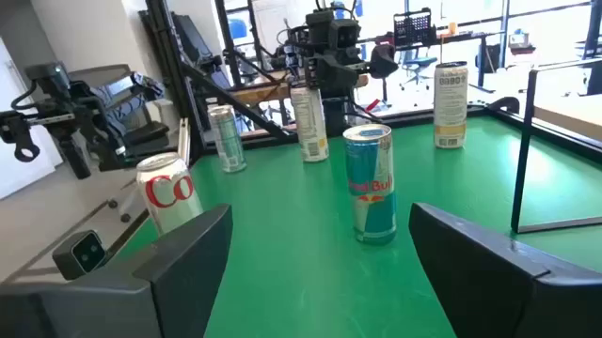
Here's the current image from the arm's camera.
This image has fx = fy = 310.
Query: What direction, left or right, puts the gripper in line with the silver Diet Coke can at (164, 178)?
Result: left
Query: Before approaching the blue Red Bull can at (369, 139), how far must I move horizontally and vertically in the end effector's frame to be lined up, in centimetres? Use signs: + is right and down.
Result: (6.0, 2.6)
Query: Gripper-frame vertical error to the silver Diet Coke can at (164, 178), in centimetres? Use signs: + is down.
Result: 8.8
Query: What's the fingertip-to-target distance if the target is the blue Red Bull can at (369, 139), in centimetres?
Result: 21.7
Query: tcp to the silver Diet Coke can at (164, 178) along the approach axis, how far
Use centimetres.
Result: 25.1
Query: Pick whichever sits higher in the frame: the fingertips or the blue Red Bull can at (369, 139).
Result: the blue Red Bull can at (369, 139)
